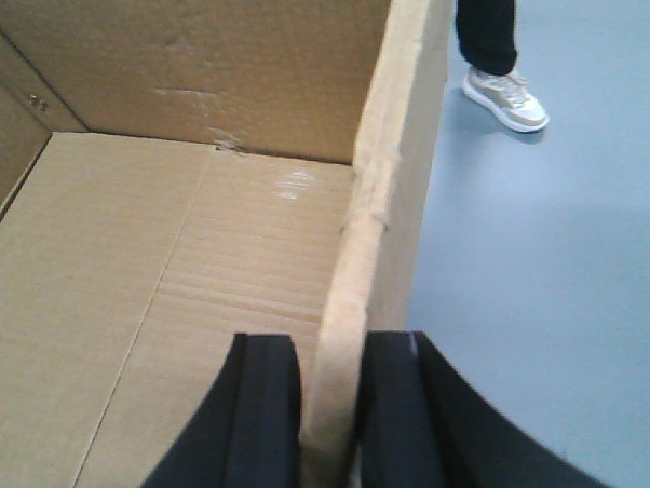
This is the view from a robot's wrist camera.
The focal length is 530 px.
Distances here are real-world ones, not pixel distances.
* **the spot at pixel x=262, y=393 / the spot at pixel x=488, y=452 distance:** 0.04 m.
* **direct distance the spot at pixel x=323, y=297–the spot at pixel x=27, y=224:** 0.21 m.
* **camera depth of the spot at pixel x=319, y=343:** 0.11 m.
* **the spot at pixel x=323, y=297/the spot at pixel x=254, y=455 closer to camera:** The spot at pixel x=254, y=455.
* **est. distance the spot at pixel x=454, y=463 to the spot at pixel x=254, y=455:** 0.03 m.
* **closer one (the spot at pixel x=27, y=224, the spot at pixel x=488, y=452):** The spot at pixel x=488, y=452.
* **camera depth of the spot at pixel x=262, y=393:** 0.09 m.
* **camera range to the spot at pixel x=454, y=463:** 0.07 m.
